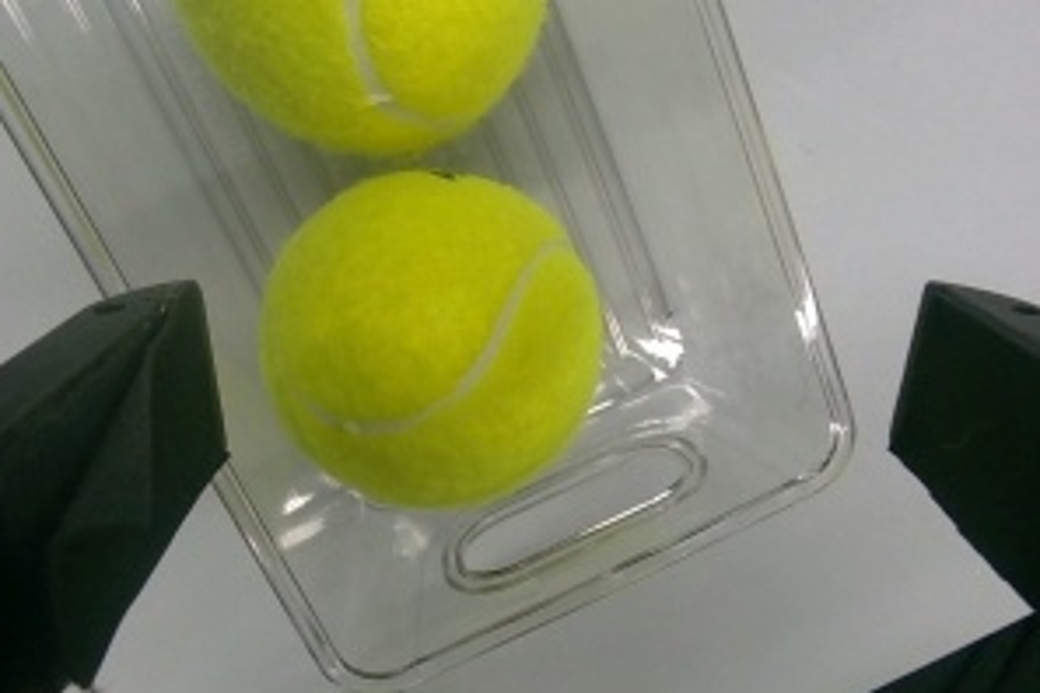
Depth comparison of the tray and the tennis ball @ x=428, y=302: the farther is the tray.
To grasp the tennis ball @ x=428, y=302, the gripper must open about 0.062 m.
